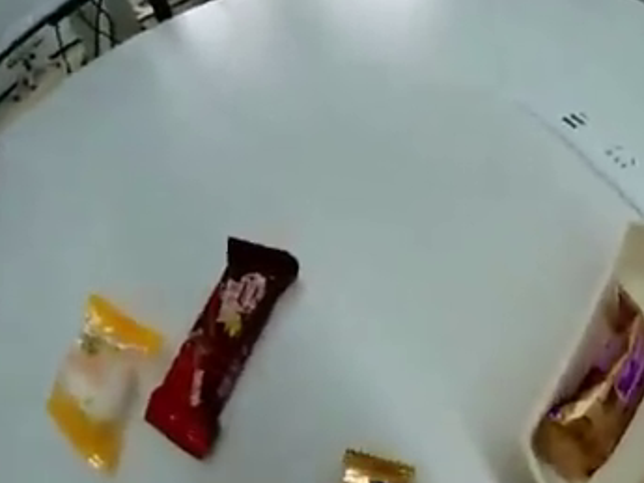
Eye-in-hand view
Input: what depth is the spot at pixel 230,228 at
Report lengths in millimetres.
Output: Somewhere near 209 mm.
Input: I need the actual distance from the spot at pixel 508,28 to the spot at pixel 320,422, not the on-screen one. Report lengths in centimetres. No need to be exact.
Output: Approximately 40 cm.
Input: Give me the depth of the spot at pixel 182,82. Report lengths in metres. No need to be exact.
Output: About 0.33 m.
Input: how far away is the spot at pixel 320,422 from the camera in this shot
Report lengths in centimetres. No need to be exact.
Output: Roughly 14 cm.
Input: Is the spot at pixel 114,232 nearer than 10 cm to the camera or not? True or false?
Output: false
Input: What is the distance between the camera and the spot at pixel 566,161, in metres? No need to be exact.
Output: Approximately 0.21 m.
